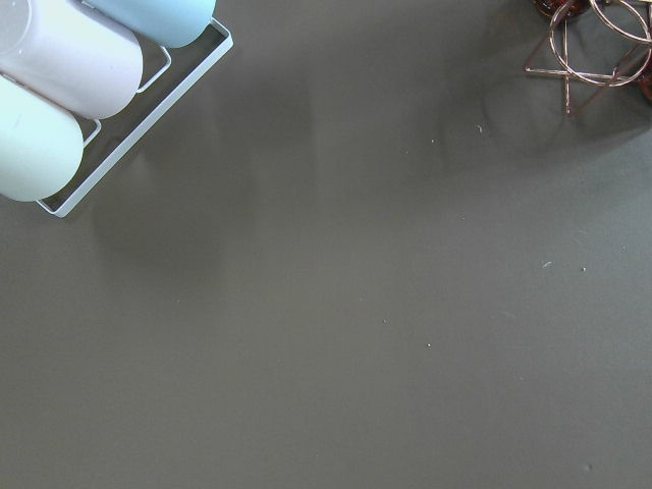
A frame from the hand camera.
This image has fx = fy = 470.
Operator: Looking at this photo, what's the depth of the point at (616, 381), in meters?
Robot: 0.399
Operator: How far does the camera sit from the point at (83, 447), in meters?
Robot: 0.380
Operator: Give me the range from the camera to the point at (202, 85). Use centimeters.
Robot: 44.0
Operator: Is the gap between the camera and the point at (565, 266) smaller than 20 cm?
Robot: no
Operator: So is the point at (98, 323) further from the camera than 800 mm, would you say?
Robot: no
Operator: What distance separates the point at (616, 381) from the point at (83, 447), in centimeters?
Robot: 44.4
